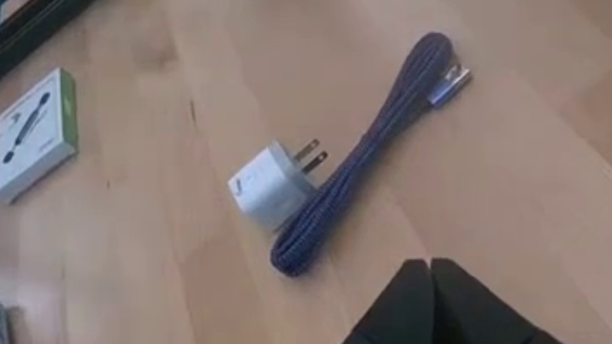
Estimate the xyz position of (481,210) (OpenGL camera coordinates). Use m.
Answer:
(0.087, -0.019, -0.267)

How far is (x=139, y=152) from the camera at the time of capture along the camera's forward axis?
0.458 metres

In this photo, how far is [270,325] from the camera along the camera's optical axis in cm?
30.1

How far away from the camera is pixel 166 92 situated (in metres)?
0.482

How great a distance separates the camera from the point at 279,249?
0.302 m

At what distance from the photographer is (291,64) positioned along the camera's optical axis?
41.1cm

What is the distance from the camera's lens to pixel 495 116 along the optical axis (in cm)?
29.1

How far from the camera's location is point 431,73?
319 millimetres

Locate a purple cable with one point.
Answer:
(365, 149)

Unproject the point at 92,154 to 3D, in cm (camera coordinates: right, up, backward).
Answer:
(-17.6, 1.4, -49.3)

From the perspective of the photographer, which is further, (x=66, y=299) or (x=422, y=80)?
(x=66, y=299)

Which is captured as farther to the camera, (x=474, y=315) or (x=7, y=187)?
(x=7, y=187)

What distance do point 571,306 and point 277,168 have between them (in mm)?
168

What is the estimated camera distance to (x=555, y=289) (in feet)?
0.746

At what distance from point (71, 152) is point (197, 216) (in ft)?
0.608

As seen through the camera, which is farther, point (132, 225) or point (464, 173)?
point (132, 225)

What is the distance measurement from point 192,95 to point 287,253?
205 mm

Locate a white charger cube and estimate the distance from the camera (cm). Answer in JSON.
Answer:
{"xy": [265, 185], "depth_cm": 31.4}

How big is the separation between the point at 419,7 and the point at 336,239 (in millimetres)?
169
